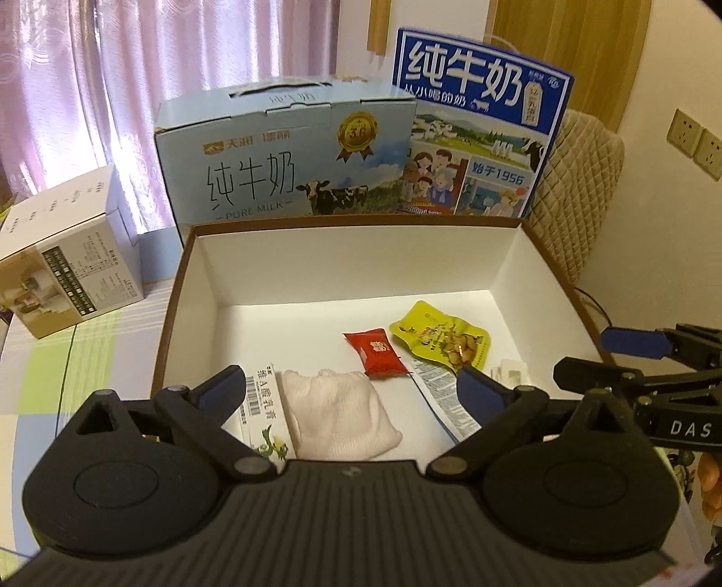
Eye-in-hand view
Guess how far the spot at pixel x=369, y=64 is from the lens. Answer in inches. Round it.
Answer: 30
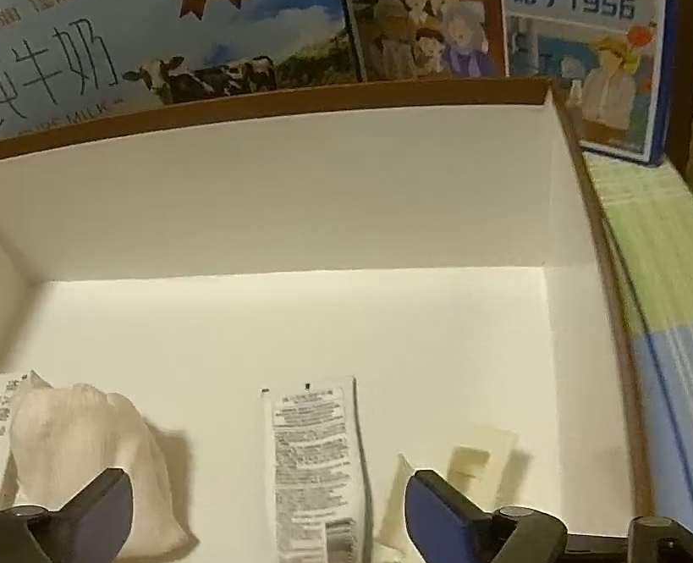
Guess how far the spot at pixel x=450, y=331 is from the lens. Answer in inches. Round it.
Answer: 13
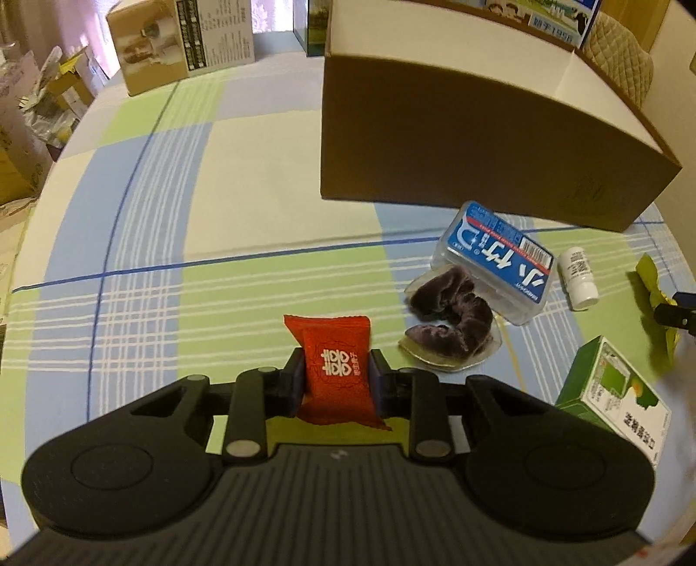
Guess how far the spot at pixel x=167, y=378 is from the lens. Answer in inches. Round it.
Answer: 7
